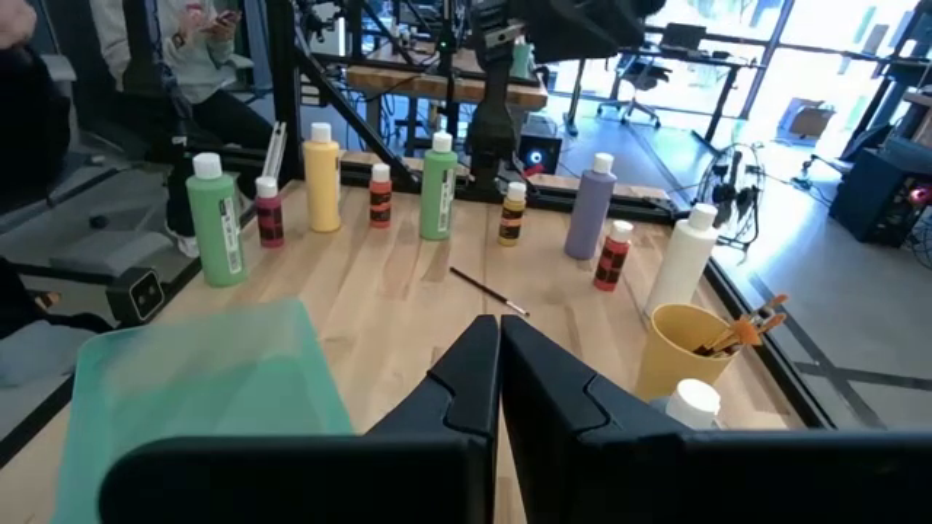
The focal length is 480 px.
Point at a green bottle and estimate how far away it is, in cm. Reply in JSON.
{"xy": [211, 188], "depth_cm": 53.3}
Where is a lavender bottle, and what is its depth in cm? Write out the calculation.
Location: (597, 187)
Edge pixels: (578, 257), (605, 153)
Apparent span = √((605 - 578)² + (257 - 153)²) = 107 px
Real span ≈ 16.3 cm
Distance = focal length · real span / apparent span = 480 · 16.3 / 107 = 73.1 cm
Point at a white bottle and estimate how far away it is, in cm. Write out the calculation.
Location: (693, 237)
Edge pixels: (666, 255), (702, 268)
Apparent span = √((702 - 666)² + (268 - 255)²) = 38 px
Real span ≈ 4.5 cm
Distance = focal length · real span / apparent span = 480 · 4.5 / 38 = 56.8 cm
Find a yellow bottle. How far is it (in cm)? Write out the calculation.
Location: (322, 150)
Edge pixels: (320, 122), (323, 231)
Apparent span = √((323 - 320)² + (231 - 122)²) = 109 px
Real span ≈ 16.3 cm
Distance = focal length · real span / apparent span = 480 · 16.3 / 109 = 71.8 cm
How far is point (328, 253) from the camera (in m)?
0.683
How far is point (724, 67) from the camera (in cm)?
383.8
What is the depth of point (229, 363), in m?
0.479
